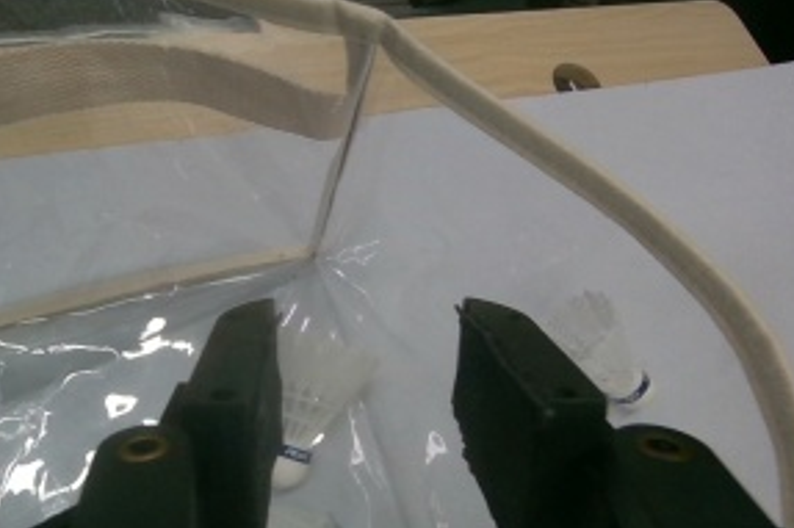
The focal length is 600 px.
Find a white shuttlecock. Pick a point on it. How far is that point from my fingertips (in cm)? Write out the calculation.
Where the fingertips would meet: pixel (361, 352), depth ≈ 11.4 cm
White shuttlecock: pixel (585, 327), depth ≈ 38.2 cm
Forward = object depth - fingertip depth = 38.2 - 11.4 = 26.8 cm
Right of the fingertips ≈ 16.5 cm
Down from the fingertips ≈ 0.2 cm
Total distance = sqrt(forward^2 + right^2 + down^2) = sqrt(26.8^2 + 16.5^2 + 0.2^2) = 31.5 cm
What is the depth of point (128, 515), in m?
0.061
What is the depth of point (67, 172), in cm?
35.1
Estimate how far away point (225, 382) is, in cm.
7.9
